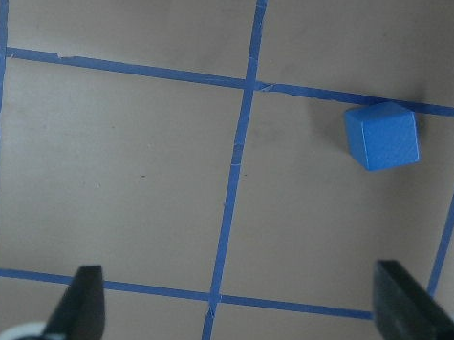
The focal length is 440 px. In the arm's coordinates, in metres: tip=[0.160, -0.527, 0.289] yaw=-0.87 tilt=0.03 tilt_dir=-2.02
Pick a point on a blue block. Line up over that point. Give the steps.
Blue block: pixel (382, 132)
Spot straight below the gripper: (211, 129)
Gap right in the image: about 0.154 m
Gap up in the image: about 0.002 m
Image right, in the arm's axes = (cos(yaw), sin(yaw)) = (cos(-0.87), sin(-0.87)) = (0.645, -0.764)
Image up, in the arm's axes = (-sin(yaw), cos(yaw)) = (0.764, 0.645)
Move = gap right * image right + gap up * image up = 0.154 * (0.645, -0.764) + 0.002 * (0.764, 0.645) = (0.101, -0.116) m
Target = tip + move = (0.160, -0.527) + (0.101, -0.116) = (0.261, -0.643) m
Distance to move = sqrt(0.101^2 + (-0.116)^2) = 0.154 m
Lined up to begin with (within 0.02 m)? 0.154 >= 0.02, so no
